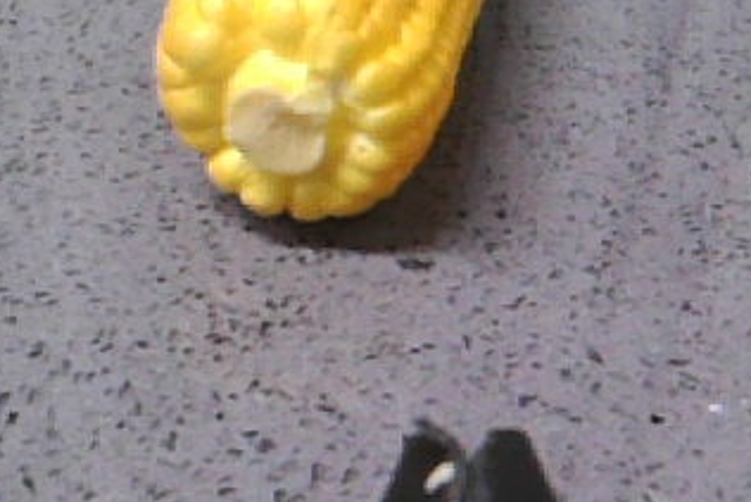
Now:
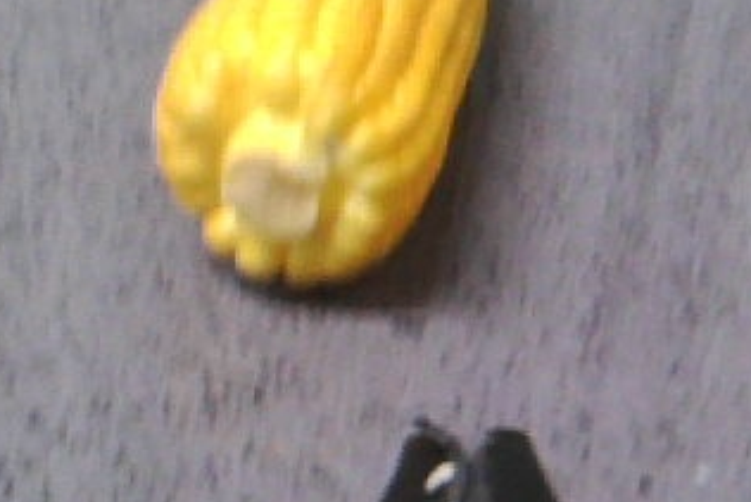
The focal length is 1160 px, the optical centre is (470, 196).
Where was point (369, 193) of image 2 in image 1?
[375, 132]
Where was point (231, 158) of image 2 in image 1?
[234, 96]
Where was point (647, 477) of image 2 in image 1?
[659, 409]
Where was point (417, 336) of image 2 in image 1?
[424, 273]
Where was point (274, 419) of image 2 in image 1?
[281, 354]
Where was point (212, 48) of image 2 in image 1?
out of view
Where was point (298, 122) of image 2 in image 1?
[302, 61]
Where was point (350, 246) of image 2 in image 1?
[357, 183]
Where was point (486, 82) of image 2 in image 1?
[493, 25]
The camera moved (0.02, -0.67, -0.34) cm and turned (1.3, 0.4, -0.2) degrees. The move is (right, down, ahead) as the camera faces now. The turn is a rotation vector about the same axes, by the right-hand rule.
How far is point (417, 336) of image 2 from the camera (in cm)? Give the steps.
Match in image 1: (424, 273)
Lens distortion: small
With the camera's turn undone = (424, 273) rotated by (-1.3, -0.4, 0.2) degrees = (415, 299)
Disparity in y = 299 - 336 = -37 px
Pixels from centre = 299 - 196 = 103 px
Depth = (focal length · move down - pixels from centre · move ahead) / disparity = (1160 · (-0.67) - 103 · (-0.34)) / (-37) = (-777.2 - (-35.02)) / (-37) = -742.18 / (-37) = 20.1 cm
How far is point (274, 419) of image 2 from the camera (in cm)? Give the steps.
Match in image 1: (281, 354)
Lens distortion: small
With the camera's turn undone = (281, 354) rotated by (-1.3, -0.4, 0.2) degrees = (271, 380)
Disparity in y = 380 - 419 = -39 px
Pixels from centre = 380 - 196 = 184 px
Depth = (focal length · move down - pixels from centre · move ahead) / disparity = (1160 · (-0.67) - 184 · (-0.34)) / (-39) = (-777.2 - (-62.56)) / (-39) = -714.64 / (-39) = 18.3 cm
